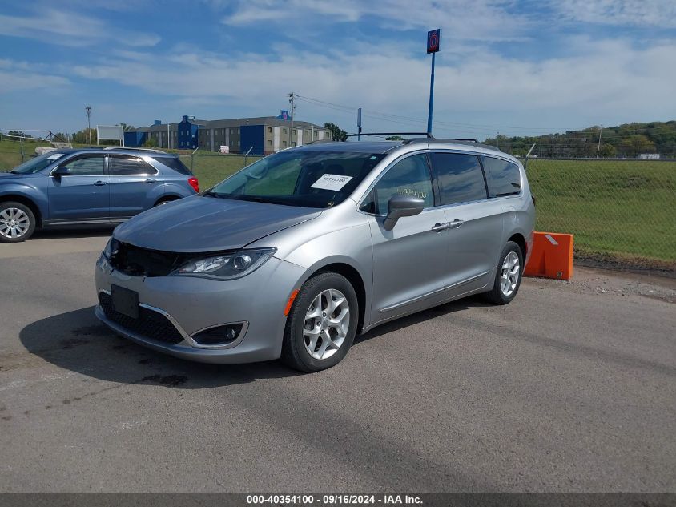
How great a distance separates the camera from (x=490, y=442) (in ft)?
11.7

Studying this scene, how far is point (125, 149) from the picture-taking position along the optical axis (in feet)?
37.7

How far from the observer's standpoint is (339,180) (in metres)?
5.06

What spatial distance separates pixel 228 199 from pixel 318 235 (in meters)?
1.32

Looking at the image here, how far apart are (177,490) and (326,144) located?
3.89 meters

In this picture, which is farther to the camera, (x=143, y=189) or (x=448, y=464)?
(x=143, y=189)

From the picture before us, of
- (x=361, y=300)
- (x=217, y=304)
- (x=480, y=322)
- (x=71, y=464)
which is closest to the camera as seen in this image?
(x=71, y=464)

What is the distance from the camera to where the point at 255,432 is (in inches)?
139

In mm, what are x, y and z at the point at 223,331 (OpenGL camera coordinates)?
(-766, -526, -4047)

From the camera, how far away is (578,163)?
80.2ft

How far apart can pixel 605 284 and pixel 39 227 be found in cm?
926

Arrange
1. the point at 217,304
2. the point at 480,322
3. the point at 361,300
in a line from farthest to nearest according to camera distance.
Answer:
the point at 480,322 > the point at 361,300 > the point at 217,304

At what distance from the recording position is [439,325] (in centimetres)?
594

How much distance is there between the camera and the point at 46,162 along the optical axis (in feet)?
35.4

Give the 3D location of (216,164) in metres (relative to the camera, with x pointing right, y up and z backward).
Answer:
(-8.70, 6.37, -43.26)

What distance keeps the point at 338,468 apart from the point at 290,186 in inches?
109

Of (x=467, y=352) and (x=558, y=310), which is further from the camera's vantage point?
(x=558, y=310)

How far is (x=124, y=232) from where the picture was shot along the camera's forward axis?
4685 mm

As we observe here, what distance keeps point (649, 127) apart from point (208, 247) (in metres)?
20.2

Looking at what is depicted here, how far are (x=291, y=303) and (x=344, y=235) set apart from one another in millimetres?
719

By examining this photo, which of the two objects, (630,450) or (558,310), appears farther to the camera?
(558,310)

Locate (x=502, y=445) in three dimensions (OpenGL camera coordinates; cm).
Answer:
(96, -113, -353)

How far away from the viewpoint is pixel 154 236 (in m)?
4.38
